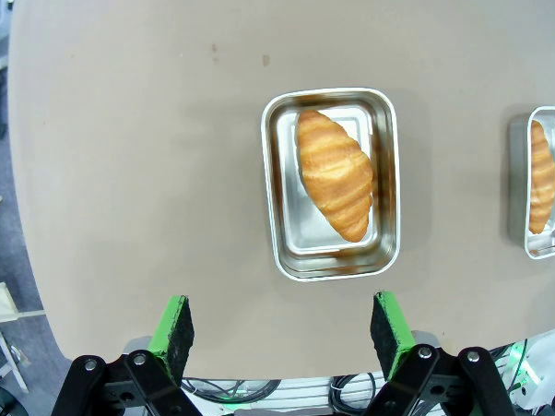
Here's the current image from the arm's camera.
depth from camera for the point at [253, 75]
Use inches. 13.5
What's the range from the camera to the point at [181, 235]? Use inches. 15.2
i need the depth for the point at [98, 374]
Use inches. 3.3
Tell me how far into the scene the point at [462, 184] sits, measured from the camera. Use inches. 14.2
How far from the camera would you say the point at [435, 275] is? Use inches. 15.3
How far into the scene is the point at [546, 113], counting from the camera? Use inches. 12.8
